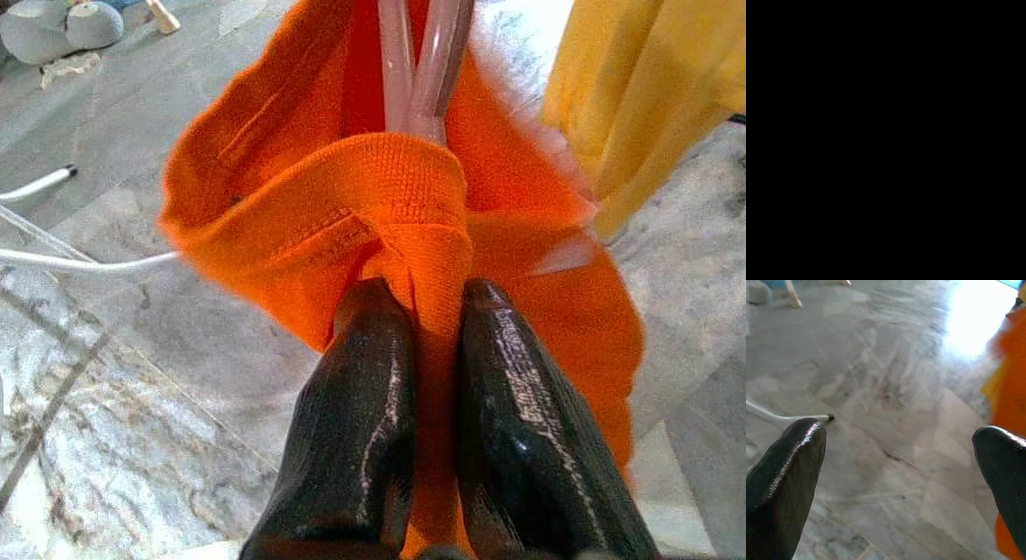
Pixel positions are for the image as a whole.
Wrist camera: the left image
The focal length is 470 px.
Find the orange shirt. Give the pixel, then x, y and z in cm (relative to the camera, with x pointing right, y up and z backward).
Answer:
[410,221], at (0.6, 0.8, -7.3)

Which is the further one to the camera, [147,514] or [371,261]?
[147,514]

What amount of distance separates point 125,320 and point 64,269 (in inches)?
6.84

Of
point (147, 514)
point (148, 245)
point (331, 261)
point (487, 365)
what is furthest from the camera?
point (148, 245)

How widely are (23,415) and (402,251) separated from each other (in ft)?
3.271

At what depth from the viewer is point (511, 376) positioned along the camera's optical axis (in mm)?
61

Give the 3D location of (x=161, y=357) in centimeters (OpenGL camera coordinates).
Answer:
(-37.5, -14.7, -84.3)

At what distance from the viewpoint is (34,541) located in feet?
2.357

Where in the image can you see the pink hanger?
(421,64)

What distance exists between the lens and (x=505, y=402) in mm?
60

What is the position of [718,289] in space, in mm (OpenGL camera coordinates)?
(562, -24, -766)

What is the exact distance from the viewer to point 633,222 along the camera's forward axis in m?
0.853

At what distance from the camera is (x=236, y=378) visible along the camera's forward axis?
0.801 meters

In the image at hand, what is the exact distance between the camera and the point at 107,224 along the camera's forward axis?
3.360 feet

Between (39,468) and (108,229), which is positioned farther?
(108,229)

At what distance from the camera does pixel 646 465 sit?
2.181 feet

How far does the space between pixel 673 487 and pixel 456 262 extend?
75.8 cm

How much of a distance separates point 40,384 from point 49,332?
0.346 ft

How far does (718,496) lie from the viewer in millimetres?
636
